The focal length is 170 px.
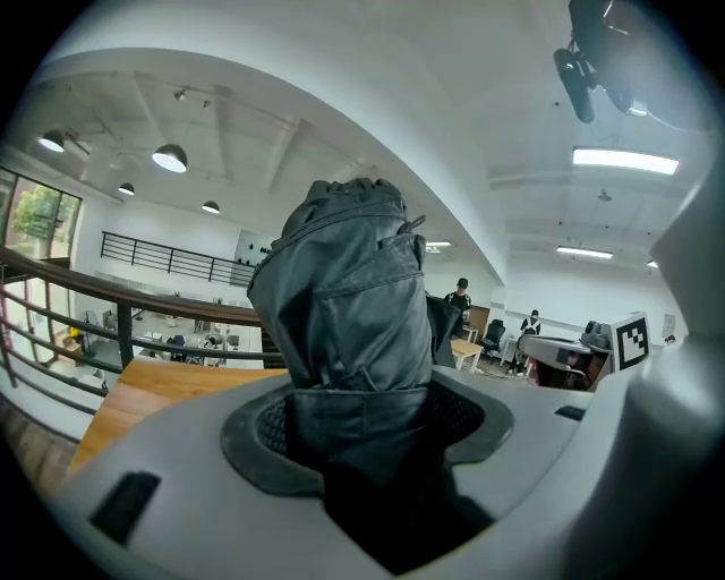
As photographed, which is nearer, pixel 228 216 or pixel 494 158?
pixel 494 158

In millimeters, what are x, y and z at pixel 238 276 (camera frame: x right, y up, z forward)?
(-4412, 396, 5215)

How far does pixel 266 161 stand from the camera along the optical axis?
3247 mm

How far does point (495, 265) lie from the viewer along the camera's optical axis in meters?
3.057

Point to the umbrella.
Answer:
(346,330)

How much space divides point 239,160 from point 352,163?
291.9 centimetres

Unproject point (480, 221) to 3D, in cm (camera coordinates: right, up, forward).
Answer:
(176.6, 101.4, 220.6)

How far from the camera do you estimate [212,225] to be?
433.7 cm

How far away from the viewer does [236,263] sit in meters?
5.136

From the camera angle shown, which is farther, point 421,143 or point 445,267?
point 445,267

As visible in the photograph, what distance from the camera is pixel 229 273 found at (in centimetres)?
498.9

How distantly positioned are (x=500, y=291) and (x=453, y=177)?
436.9 cm

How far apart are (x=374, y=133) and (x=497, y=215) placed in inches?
134.25

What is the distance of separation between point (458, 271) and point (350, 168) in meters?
4.542

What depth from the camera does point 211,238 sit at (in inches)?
172.89

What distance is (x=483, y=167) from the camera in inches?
83.56

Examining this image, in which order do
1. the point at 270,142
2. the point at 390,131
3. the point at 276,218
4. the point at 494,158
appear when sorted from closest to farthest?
1. the point at 390,131
2. the point at 494,158
3. the point at 270,142
4. the point at 276,218

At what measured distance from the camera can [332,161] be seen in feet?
10.276
